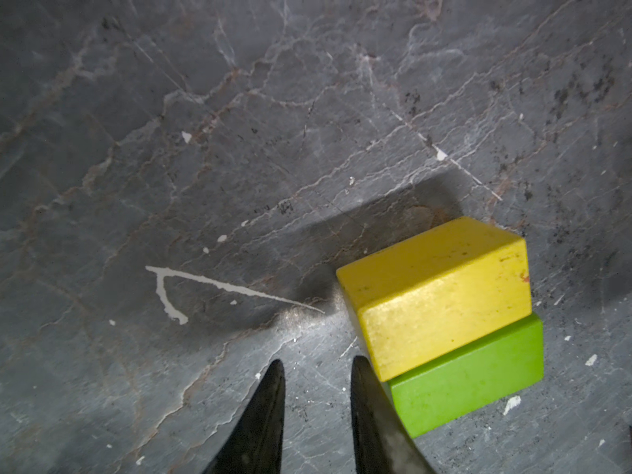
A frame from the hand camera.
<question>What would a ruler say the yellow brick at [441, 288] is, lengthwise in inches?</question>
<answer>2.3 in</answer>
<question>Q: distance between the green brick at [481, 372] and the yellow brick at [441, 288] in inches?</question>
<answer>1.5 in</answer>
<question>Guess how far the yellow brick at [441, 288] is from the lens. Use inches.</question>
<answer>3.2 in</answer>
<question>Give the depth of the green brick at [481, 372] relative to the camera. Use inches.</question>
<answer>3.7 in</answer>
